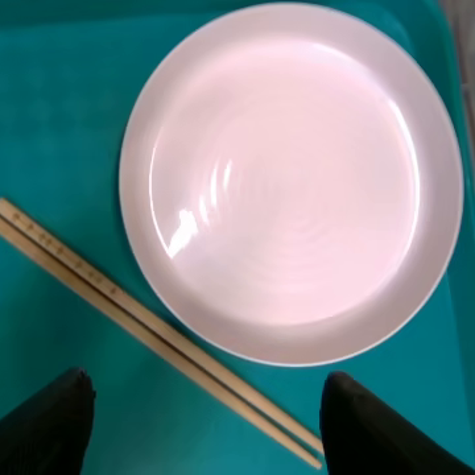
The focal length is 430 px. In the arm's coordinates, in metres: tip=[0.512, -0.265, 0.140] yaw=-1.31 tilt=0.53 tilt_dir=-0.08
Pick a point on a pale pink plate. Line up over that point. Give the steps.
Pale pink plate: at (292, 195)
Going straight down, the gripper lands at: (156, 314)
Gap right in the picture ≈ 0.073 m
Gap up in the picture ≈ 0.064 m
Picture right, in the arm's axes = (cos(yaw), sin(yaw)) = (cos(-1.31), sin(-1.31)) = (0.258, -0.966)
Picture up, in the arm's axes = (-sin(yaw), cos(yaw)) = (0.966, 0.258)
Move = gap right * picture right + gap up * picture up = 0.073 * (0.258, -0.966) + 0.064 * (0.966, 0.258) = (0.081, -0.054) m
Target = tip + move = (0.512, -0.265) + (0.081, -0.054) = (0.593, -0.319) m
Distance to move = sqrt(0.081^2 + (-0.054)^2) = 0.097 m
Lined up already (within 0.02 m)? 0.097 >= 0.02, so no
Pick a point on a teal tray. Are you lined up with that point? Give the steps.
Teal tray: at (8, 79)
Going straight down, the gripper lands at: (156, 314)
Gap right in the picture ≈ -0.076 m
Gap up in the picture ≈ 0.118 m
Picture right, in the arm's axes = (cos(yaw), sin(yaw)) = (cos(-1.31), sin(-1.31)) = (0.258, -0.966)
Picture up, in the arm's axes = (-sin(yaw), cos(yaw)) = (0.966, 0.258)
Move = gap right * picture right + gap up * picture up = -0.076 * (0.258, -0.966) + 0.118 * (0.966, 0.258) = (0.094, 0.104) m
Target = tip + move = (0.512, -0.265) + (0.094, 0.104) = (0.606, -0.161) m
Distance to move = sqrt(0.094^2 + 0.104^2) = 0.140 m
Lined up (within 0.02 m)? 0.140 >= 0.02, so no
